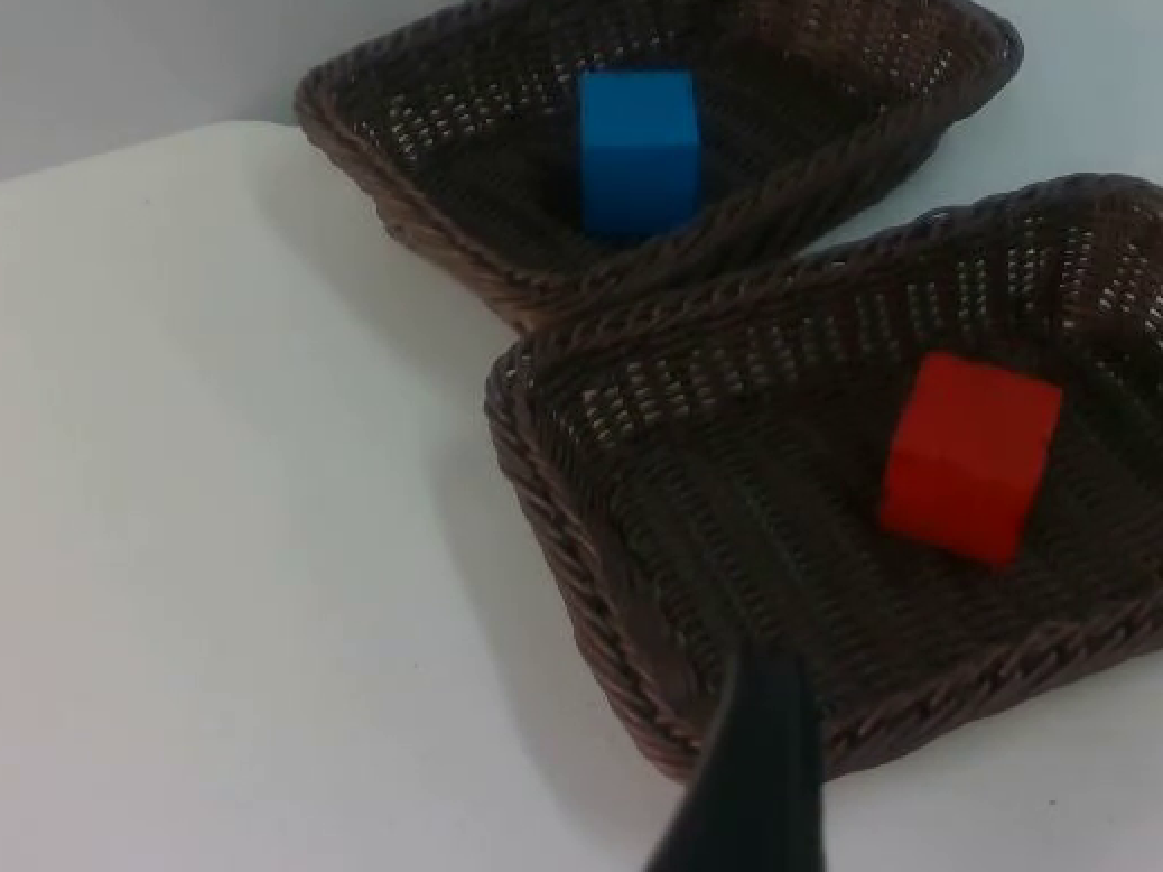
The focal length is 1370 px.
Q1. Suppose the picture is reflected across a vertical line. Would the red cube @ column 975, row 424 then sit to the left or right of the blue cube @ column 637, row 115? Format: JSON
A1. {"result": "left"}

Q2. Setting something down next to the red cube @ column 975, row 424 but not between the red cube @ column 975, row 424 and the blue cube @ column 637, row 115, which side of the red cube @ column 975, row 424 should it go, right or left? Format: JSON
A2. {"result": "right"}

